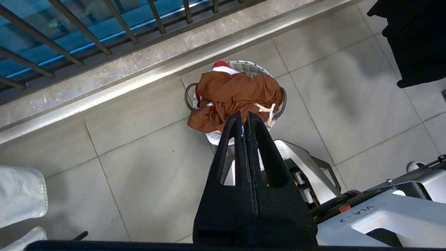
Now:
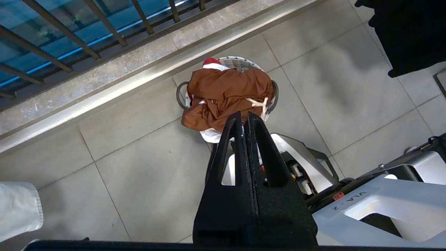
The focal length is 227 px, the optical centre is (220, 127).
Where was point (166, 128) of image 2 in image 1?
[171, 127]
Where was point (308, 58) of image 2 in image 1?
[317, 66]
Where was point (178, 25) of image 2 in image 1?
[190, 26]
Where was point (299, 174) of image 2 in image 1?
[302, 182]
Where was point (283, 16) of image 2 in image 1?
[294, 23]
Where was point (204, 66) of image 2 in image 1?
[214, 68]
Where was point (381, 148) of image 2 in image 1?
[385, 161]
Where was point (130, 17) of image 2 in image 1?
[143, 15]
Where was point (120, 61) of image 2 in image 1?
[130, 58]
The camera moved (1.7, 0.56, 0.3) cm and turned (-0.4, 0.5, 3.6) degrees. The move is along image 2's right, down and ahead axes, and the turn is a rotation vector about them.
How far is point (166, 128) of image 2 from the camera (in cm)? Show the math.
In image 1: (171, 127)
Lens distortion: small
With the camera's turn undone = (171, 127) rotated by (0.4, -0.5, -3.6) degrees = (169, 129)
Parallax in x = 169 - 166 = 3 px, too small to triangulate
Depth ≈ 133.5 cm
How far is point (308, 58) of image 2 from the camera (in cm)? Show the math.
In image 1: (317, 66)
Lens distortion: small
With the camera's turn undone = (317, 66) rotated by (0.4, -0.5, -3.6) degrees = (311, 59)
Parallax in x = 311 - 308 = 3 px, too small to triangulate
Depth ≈ 136.1 cm
